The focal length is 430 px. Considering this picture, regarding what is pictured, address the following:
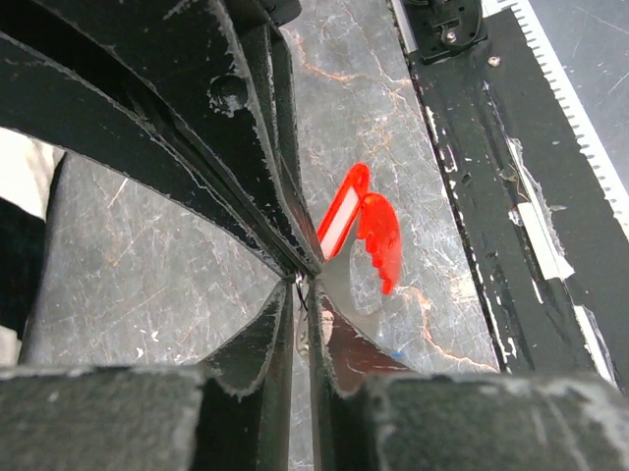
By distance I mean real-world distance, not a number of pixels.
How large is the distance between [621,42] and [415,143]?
0.662ft

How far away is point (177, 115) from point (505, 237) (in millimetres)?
342

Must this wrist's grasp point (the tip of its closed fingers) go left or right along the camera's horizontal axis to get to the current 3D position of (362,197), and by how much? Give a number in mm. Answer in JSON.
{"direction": "right", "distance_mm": 25}

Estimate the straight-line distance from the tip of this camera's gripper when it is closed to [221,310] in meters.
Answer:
0.309

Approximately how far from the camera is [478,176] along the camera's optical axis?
1.294 feet

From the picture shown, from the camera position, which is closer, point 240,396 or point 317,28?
point 240,396

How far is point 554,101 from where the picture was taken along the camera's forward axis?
39.3 centimetres

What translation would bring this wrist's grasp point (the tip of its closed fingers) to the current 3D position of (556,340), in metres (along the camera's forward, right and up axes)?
(0.176, 0.190, -0.062)

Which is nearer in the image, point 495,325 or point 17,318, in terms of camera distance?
point 495,325

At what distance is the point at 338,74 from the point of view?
0.499 m

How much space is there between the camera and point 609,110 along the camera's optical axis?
0.373m

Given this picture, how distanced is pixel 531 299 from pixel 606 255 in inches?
2.58

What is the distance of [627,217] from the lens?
0.337 m

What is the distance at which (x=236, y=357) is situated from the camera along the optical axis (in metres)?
0.083

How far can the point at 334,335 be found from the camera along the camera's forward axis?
0.096 meters

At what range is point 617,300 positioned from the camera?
31.9cm

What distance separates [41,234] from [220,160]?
1.849 feet

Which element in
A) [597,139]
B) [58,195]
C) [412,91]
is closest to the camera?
[597,139]

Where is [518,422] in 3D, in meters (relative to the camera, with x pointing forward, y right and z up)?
(0.031, 0.015, -0.014)

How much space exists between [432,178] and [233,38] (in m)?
0.359

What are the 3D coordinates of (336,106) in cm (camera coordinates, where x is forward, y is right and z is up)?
(48.1, 2.5, 14.6)

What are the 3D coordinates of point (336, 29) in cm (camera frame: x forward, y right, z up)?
(52.5, 2.7, 25.5)

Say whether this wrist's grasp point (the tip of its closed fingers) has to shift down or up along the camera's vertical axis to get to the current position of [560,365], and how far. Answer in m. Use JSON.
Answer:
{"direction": "down", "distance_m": 0.078}

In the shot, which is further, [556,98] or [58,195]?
[58,195]

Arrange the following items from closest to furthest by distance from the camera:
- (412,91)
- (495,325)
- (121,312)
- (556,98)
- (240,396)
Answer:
1. (240,396)
2. (495,325)
3. (556,98)
4. (412,91)
5. (121,312)

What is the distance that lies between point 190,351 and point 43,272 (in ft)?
0.887

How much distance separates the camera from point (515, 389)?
3.3 centimetres
